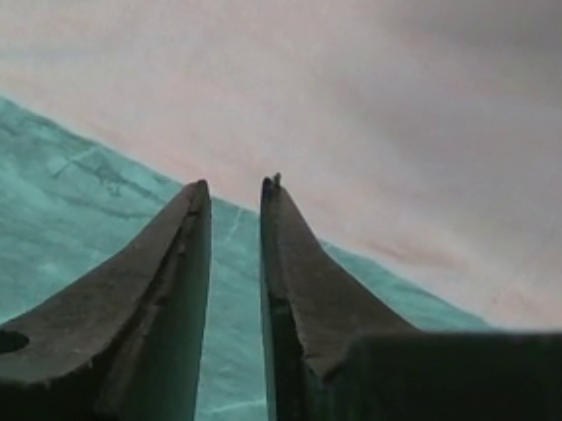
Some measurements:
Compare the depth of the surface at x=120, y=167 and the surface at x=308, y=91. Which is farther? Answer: The surface at x=120, y=167
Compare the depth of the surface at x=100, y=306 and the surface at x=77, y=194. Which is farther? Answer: The surface at x=77, y=194
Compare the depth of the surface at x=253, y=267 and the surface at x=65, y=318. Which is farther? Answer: The surface at x=253, y=267
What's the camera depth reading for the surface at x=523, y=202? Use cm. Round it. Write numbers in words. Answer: Twenty-two centimetres
